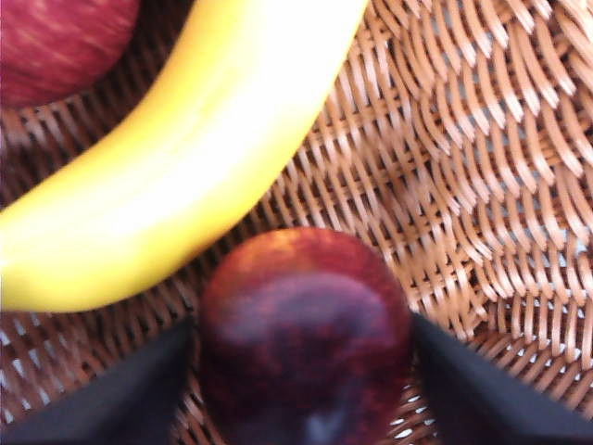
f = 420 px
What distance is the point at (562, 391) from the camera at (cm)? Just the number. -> 13
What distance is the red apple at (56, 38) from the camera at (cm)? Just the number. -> 9
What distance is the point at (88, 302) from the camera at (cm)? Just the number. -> 10
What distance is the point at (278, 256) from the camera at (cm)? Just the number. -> 10
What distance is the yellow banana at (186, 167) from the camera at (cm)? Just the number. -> 10
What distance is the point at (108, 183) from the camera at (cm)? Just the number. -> 10
